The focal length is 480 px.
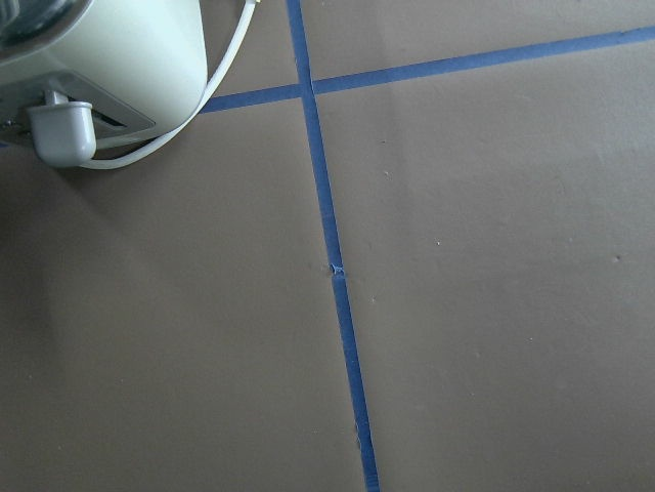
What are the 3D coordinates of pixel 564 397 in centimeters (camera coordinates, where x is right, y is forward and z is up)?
(17.6, 35.5, -11.1)

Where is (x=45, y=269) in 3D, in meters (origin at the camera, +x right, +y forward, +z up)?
(-0.208, 0.350, -0.015)

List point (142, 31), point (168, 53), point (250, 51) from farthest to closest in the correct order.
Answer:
point (250, 51)
point (168, 53)
point (142, 31)

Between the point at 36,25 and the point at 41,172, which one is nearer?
the point at 36,25

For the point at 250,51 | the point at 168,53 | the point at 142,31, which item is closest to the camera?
the point at 142,31

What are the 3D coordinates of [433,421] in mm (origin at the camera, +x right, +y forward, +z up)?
(79, 355, -129)

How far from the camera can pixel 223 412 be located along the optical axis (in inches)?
13.95

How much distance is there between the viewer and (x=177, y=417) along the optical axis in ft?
1.162

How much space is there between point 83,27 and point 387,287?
0.809 feet

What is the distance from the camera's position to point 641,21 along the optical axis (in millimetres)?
346

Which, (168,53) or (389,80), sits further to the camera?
(389,80)

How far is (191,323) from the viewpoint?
1.156 feet

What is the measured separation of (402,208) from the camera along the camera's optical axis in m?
0.350

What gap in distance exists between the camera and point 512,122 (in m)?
0.348

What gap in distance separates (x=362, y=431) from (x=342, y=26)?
0.298 meters

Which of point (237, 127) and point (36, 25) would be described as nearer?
point (36, 25)

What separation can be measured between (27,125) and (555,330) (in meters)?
0.363

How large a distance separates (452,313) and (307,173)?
0.487 feet

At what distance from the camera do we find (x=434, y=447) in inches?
14.00

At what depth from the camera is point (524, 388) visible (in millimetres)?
354

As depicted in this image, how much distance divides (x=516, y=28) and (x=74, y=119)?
0.302m

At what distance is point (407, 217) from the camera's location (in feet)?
1.149

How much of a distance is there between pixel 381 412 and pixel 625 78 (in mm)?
305
